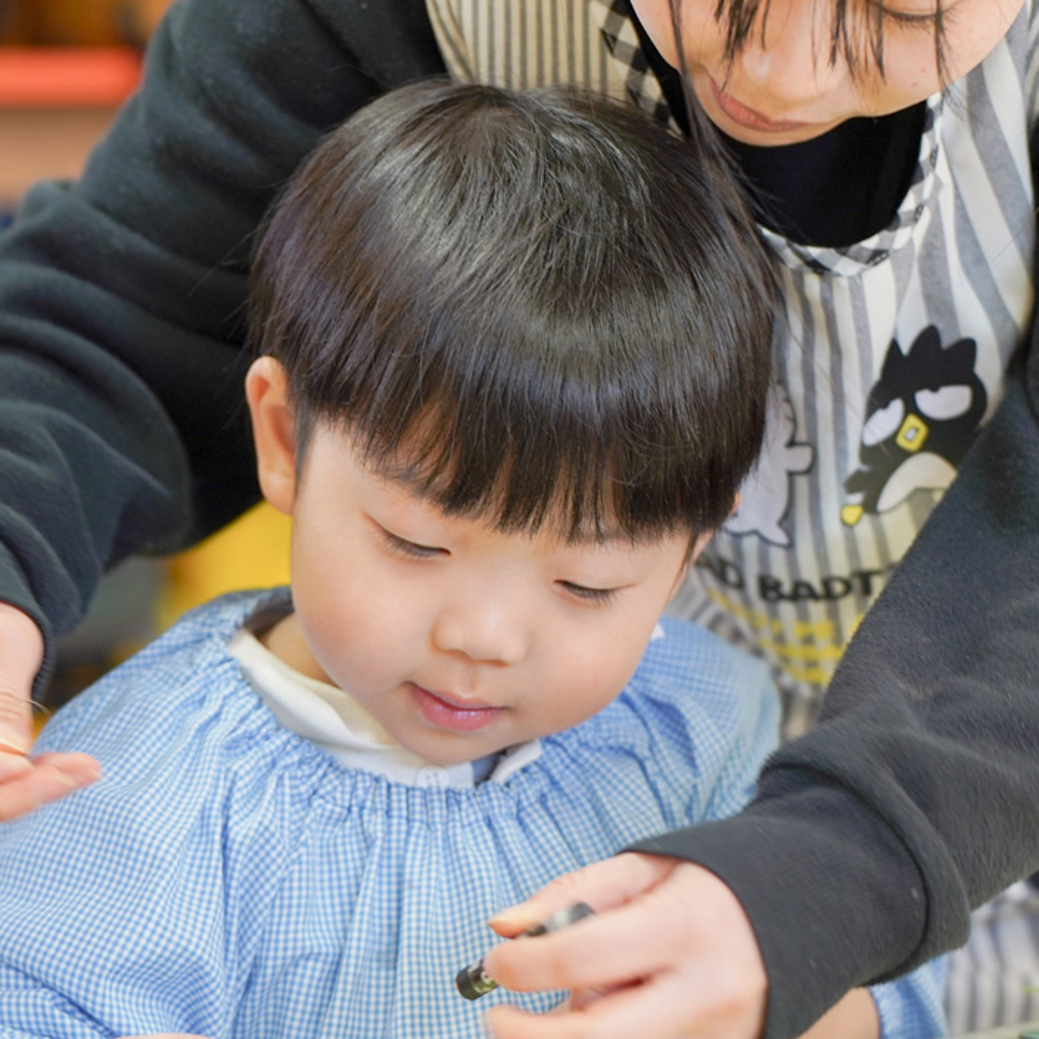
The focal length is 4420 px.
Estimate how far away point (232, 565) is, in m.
2.71
